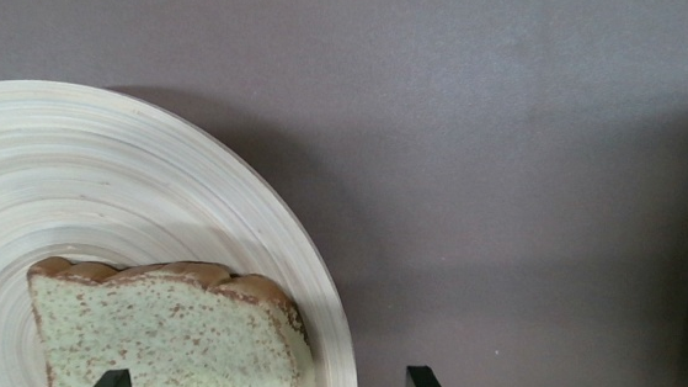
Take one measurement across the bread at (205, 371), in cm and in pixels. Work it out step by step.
Actual span ≈ 13.7 cm
Endpoints: (47, 366), (313, 375)
Apparent span = √((313 - 47)² + (375 - 366)²) = 266 px
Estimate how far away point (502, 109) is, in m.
0.235
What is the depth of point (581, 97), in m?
0.231
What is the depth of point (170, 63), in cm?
24.6
